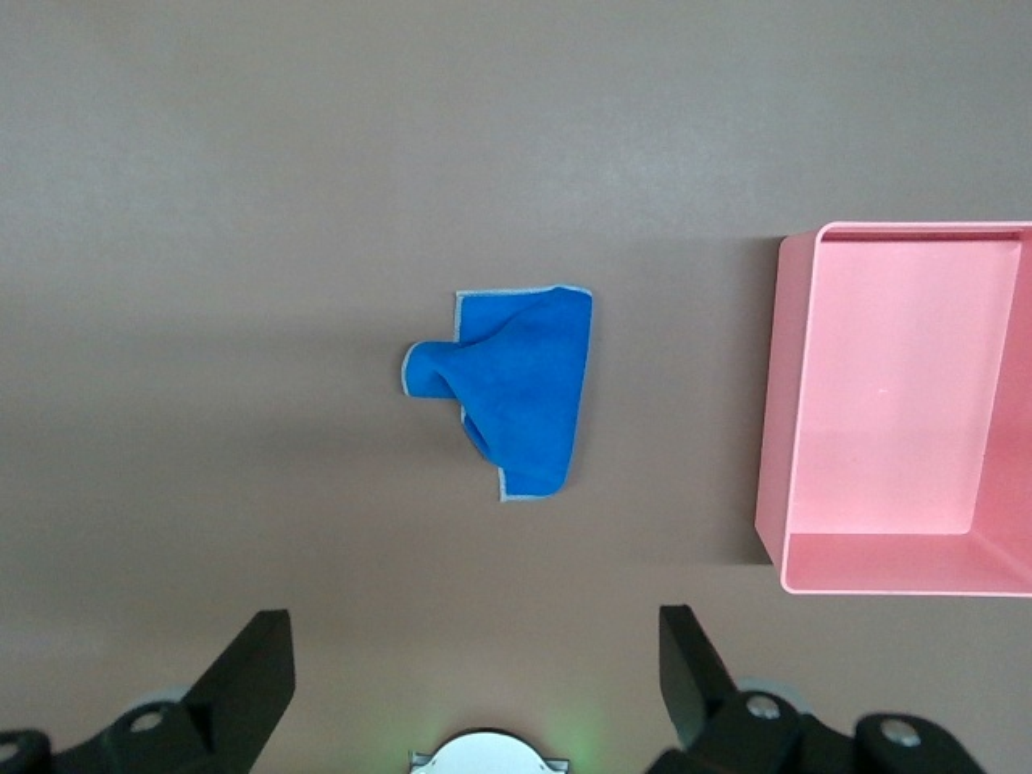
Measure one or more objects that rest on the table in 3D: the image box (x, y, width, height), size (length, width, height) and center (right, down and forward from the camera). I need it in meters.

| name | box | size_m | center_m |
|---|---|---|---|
| blue cloth | [402, 285, 191, 216] | [0.216, 0.166, 0.059] | [-0.022, 0.009, 0.598] |

